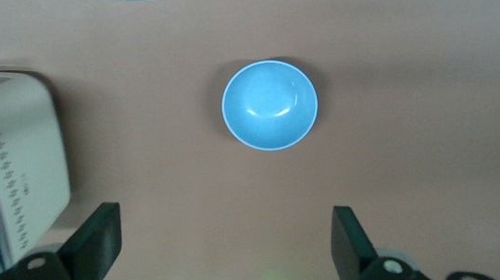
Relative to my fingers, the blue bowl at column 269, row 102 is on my right.
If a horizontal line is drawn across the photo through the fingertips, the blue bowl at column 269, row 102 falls above it.
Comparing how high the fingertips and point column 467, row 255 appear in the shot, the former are higher.
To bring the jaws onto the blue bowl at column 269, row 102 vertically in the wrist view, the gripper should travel 0.9 cm up.
